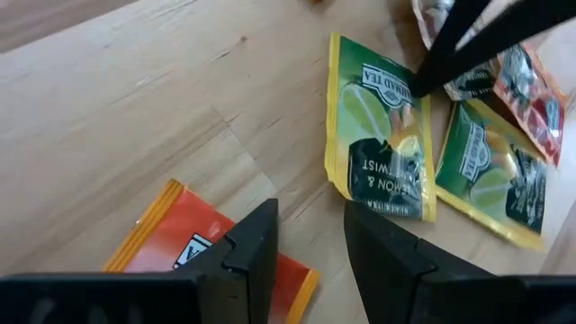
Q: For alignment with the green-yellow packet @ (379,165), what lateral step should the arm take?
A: It's 2.9 centimeters to the right.
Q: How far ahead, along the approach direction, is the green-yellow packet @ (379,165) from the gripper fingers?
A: Approximately 2.5 centimeters.
